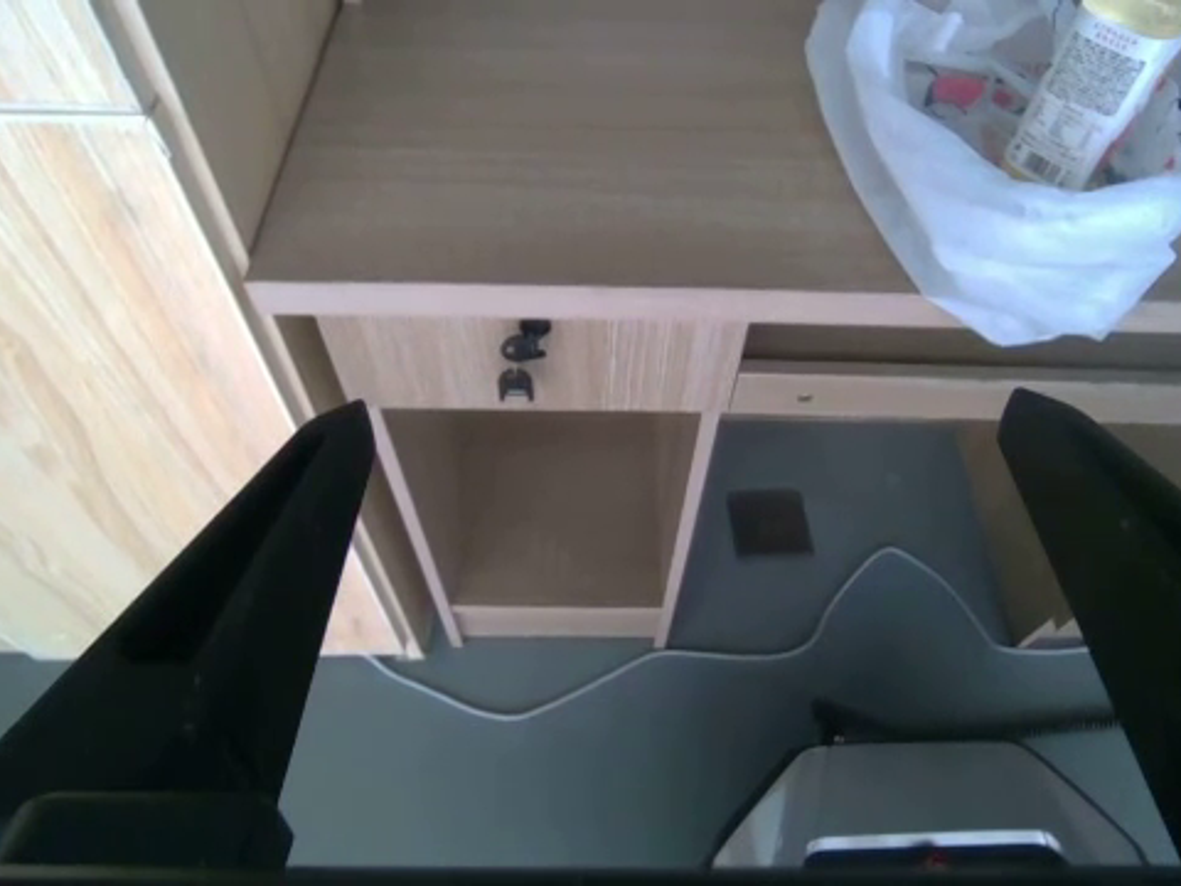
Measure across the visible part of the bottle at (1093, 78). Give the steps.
Actual size ≈ 6.3 cm
Edges: (1055, 55), (1141, 108)
Size in the image = sqrt((1141 - 1055)^2 + (108 - 55)^2) = 101 px
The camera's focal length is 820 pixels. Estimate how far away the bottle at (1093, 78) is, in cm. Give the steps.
Distance = focal length * actual size / size in the image = 820 * 6.3 / 101 = 51.1 cm
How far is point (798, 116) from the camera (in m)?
0.624
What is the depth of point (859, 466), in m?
1.307
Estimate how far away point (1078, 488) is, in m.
0.111
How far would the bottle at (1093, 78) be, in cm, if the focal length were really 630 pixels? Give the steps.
Distance = focal length * actual size / size in the image = 630 * 6.3 / 101 = 39.3 cm
